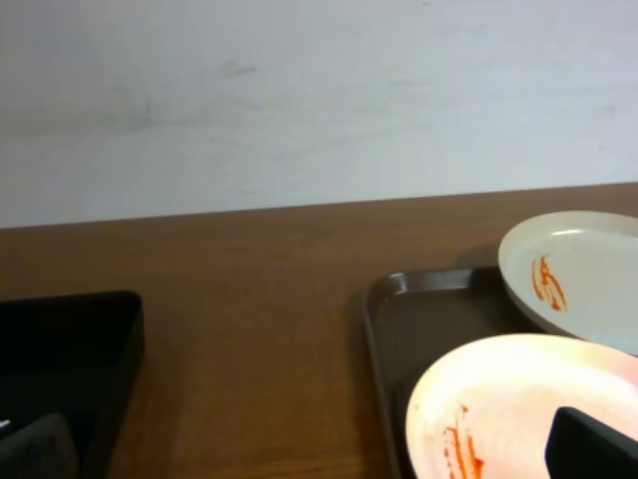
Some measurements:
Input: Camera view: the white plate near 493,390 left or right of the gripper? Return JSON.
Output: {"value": "right"}
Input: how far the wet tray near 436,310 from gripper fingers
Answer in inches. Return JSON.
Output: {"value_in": 13.1}
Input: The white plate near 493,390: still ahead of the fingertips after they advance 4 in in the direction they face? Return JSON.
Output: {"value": true}
